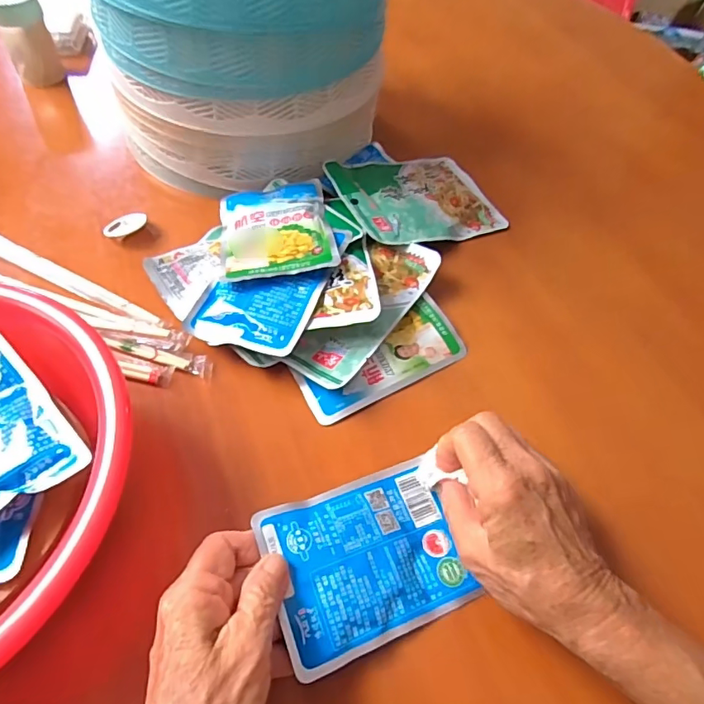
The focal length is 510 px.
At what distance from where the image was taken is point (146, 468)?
0.32 m

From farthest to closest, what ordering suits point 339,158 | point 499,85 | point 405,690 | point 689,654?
point 499,85 > point 339,158 > point 405,690 > point 689,654

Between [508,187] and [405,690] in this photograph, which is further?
[508,187]

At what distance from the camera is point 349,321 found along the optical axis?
354mm

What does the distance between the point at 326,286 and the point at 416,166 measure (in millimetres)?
206

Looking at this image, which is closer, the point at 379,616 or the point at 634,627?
the point at 634,627

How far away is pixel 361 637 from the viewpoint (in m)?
0.27

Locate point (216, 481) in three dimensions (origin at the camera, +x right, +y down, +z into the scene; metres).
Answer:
(-0.086, 0.082, 0.323)

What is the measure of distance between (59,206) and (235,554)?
0.36 meters

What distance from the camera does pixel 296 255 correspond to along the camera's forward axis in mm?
383

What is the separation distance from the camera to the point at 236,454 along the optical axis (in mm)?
334

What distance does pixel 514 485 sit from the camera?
0.25 meters

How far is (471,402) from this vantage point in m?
0.37

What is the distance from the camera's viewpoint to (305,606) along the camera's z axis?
27.0cm

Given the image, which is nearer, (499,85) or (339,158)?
(339,158)

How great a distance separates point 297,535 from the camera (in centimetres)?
28.6

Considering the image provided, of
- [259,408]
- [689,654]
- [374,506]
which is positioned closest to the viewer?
[689,654]

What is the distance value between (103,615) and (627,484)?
13.12 inches

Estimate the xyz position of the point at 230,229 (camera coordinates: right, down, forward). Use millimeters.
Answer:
(-98, -100, 412)

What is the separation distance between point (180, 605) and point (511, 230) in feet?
1.32

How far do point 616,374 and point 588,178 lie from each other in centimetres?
25.6

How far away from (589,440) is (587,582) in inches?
5.31

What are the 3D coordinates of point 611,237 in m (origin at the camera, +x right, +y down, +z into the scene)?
(0.245, -0.108, 0.478)
